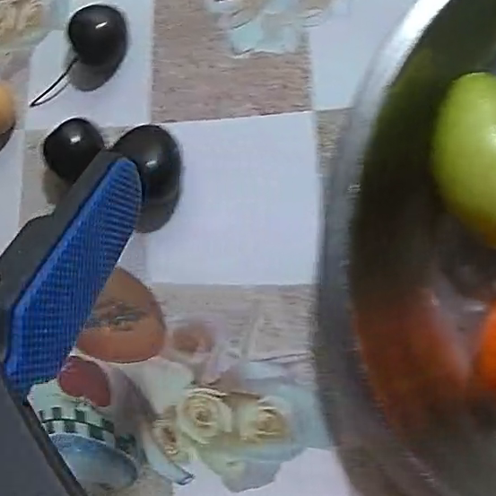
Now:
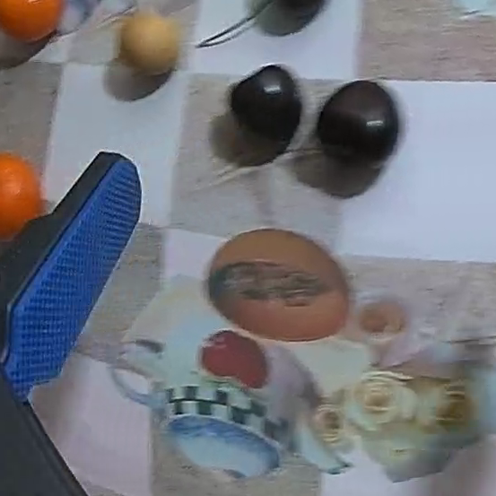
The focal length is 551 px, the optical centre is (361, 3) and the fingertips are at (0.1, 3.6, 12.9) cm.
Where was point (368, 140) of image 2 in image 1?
[149, 179]
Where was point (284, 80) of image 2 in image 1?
[86, 130]
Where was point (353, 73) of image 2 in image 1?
[147, 118]
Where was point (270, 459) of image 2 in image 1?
[129, 472]
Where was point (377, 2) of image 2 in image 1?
[163, 51]
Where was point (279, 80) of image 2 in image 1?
[81, 131]
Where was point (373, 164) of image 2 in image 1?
[157, 200]
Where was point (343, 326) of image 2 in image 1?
[162, 347]
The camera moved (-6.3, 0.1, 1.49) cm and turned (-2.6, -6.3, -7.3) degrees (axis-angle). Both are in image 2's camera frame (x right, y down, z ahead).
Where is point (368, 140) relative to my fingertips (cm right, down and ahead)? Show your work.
In image 1: (149, 179)
Lens distortion: too large to triangulate
Depth ≈ 16.6 cm
Right of the camera = (x - centre x) · depth / focal length = (368 - 361) · 16.6 / 551 = 0.2 cm
Down from the camera = (y - centre y) · depth / focal length = (140 - 3) · 16.6 / 551 = 4.1 cm
From the fingertips = (right, down, depth) - fingertips = (0.2, 4.1, 16.6) - (0.1, 3.6, 12.9) = (0.1, 0.5, 3.7) cm
Is that point where the fingertips would close? no
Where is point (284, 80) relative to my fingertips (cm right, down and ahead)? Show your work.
In image 1: (86, 130)
Lens distortion: too large to triangulate
Depth ≈ 18.2 cm
Right of the camera = (x - centre x) · depth / focal length = (284 - 361) · 18.2 / 551 = -2.5 cm
Down from the camera = (y - centre y) · depth / focal length = (80 - 3) · 18.2 / 551 = 2.5 cm
From the fingertips = (right, down, depth) - fingertips = (-2.5, 2.5, 18.2) - (0.1, 3.6, 12.9) = (-2.6, -1.1, 5.3) cm
Is that point where the fingertips would close? no
